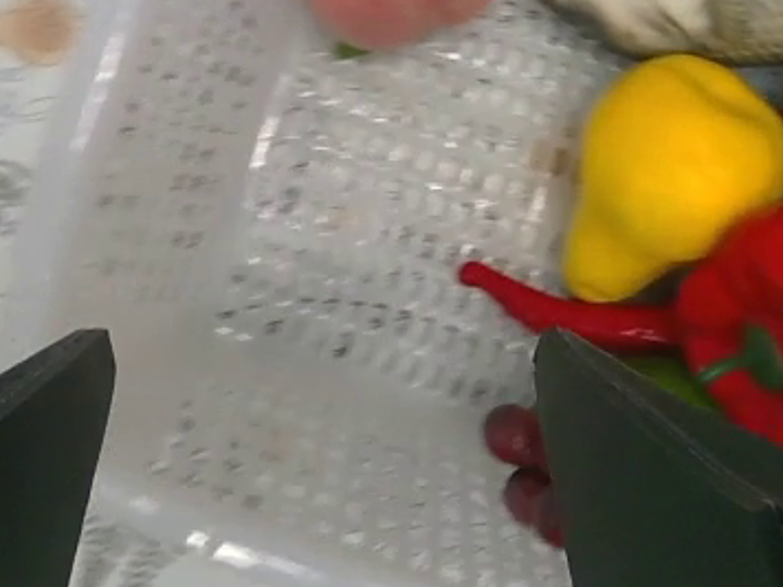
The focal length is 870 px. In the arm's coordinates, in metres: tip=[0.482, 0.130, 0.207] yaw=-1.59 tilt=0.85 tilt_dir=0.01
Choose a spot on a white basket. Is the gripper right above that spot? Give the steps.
White basket: pixel (262, 207)
Where the gripper would land: (343, 278)
Offset right in the image ≈ -0.032 m
Offset up in the image ≈ 0.028 m
Image right, in the arm's axes = (cos(yaw), sin(yaw)) = (cos(-1.59), sin(-1.59)) = (-0.019, -1.000)
Image up, in the arm's axes = (-sin(yaw), cos(yaw)) = (1.000, -0.019)
Move = offset right × image right + offset up × image up = -0.032 × (-0.019, -1.000) + 0.028 × (1.000, -0.019) = (0.029, 0.031) m
New position = tip + move = (0.482, 0.130) + (0.029, 0.031) = (0.511, 0.161) m
Length of the move = √(0.029² + 0.031²) = 0.042 m
Lined up (within 0.02 m)? 0.042 ≥ 0.02, so no
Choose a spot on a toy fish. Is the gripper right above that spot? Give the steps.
Toy fish: pixel (775, 1)
Where the gripper would land: (343, 278)
Offset right in the image ≈ 0.136 m
Offset up in the image ≈ 0.091 m
Image right, in the arm's axes = (cos(yaw), sin(yaw)) = (cos(-1.59), sin(-1.59)) = (-0.019, -1.000)
Image up, in the arm's axes = (-sin(yaw), cos(yaw)) = (1.000, -0.019)
Move = offset right × image right + offset up × image up = 0.136 × (-0.019, -1.000) + 0.091 × (1.000, -0.019) = (0.088, -0.138) m
New position = tip + move = (0.482, 0.130) + (0.088, -0.138) = (0.570, -0.008) m
Length of the move = √(0.088² + (-0.138)²) = 0.164 m
Lined up (within 0.02 m)? 0.164 ≥ 0.02, so no
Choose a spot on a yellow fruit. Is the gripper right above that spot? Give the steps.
Yellow fruit: pixel (687, 152)
Where the gripper would land: (343, 278)
Offset right in the image ≈ 0.108 m
Offset up in the image ≈ 0.044 m
Image right, in the arm's axes = (cos(yaw), sin(yaw)) = (cos(-1.59), sin(-1.59)) = (-0.019, -1.000)
Image up, in the arm's axes = (-sin(yaw), cos(yaw)) = (1.000, -0.019)
Move = offset right × image right + offset up × image up = 0.108 × (-0.019, -1.000) + 0.044 × (1.000, -0.019) = (0.042, -0.109) m
New position = tip + move = (0.482, 0.130) + (0.042, -0.109) = (0.524, 0.021) m
Length of the move = √(0.042² + (-0.109)²) = 0.117 m
Lined up (within 0.02 m)? 0.117 ≥ 0.02, so no
